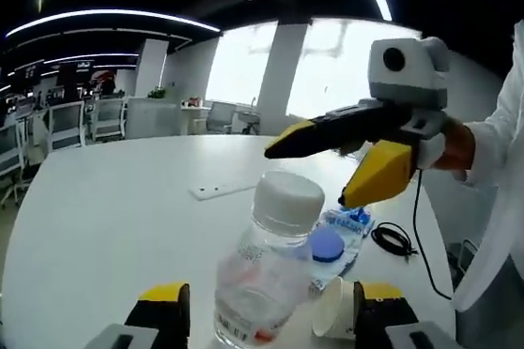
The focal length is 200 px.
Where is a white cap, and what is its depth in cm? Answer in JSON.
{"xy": [287, 200], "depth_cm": 8.1}
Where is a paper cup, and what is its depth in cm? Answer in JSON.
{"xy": [333, 314], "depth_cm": 16.6}
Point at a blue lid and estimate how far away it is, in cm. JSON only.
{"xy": [327, 244], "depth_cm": 33.4}
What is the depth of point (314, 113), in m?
2.679
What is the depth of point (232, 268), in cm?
9.7
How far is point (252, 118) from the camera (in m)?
3.033
